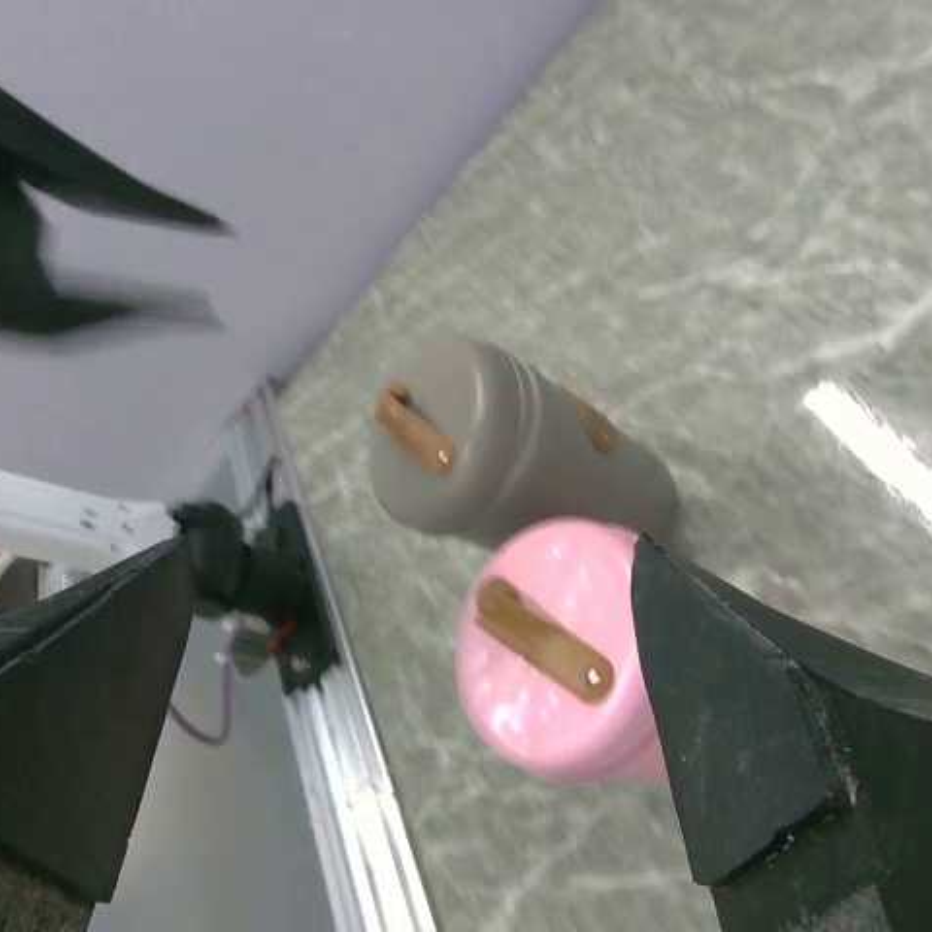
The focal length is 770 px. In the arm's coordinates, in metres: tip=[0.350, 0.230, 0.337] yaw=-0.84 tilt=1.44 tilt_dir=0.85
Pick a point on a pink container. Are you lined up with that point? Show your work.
Pink container: pixel (565, 713)
Spot straight below the gripper: (899, 753)
Offset right in the picture ≈ -0.075 m
Offset up in the picture ≈ 0.004 m
Picture right, in the arm's axes = (cos(yaw), sin(yaw)) = (cos(-0.84), sin(-0.84)) = (0.667, -0.745)
Picture up, in the arm's axes = (-sin(yaw), cos(yaw)) = (0.745, 0.667)
Move = offset right · picture right + offset up · picture up = -0.075 · (0.667, -0.745) + 0.004 · (0.745, 0.667) = (-0.047, 0.059) m
Goal = tip + move = (0.350, 0.230) + (-0.047, 0.059) = (0.303, 0.289) m
Length of the move = √((-0.047)² + 0.059²) = 0.075 m
Lined up (within 0.02 m)? 0.075 ≥ 0.02, so no
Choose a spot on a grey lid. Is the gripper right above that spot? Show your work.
Grey lid: pixel (463, 383)
Spot straight below the gripper: (899, 753)
Offset right in the picture ≈ -0.111 m
Offset up in the picture ≈ 0.171 m
Picture right, in the arm's axes = (cos(yaw), sin(yaw)) = (cos(-0.84), sin(-0.84)) = (0.667, -0.745)
Picture up, in the arm's axes = (-sin(yaw), cos(yaw)) = (0.745, 0.667)
Move = offset right · picture right + offset up · picture up = -0.111 · (0.667, -0.745) + 0.171 · (0.745, 0.667) = (0.053, 0.197) m
Goal = tip + move = (0.350, 0.230) + (0.053, 0.197) = (0.403, 0.427) m
Length of the move = √(0.053² + 0.197²) = 0.204 m
Lined up (within 0.02 m)? 0.204 ≥ 0.02, so no
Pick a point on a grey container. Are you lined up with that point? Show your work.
Grey container: pixel (488, 451)
Spot straight below the gripper: (899, 753)
Offset right in the picture ≈ -0.104 m
Offset up in the picture ≈ 0.132 m
Picture right, in the arm's axes = (cos(yaw), sin(yaw)) = (cos(-0.84), sin(-0.84)) = (0.667, -0.745)
Picture up, in the arm's axes = (-sin(yaw), cos(yaw)) = (0.745, 0.667)
Move = offset right · picture right + offset up · picture up = -0.104 · (0.667, -0.745) + 0.132 · (0.745, 0.667) = (0.029, 0.166) m
Goal = tip + move = (0.350, 0.230) + (0.029, 0.166) = (0.379, 0.396) m
Length of the move = √(0.029² + 0.166²) = 0.169 m
Lined up (within 0.02 m)? 0.169 ≥ 0.02, so no
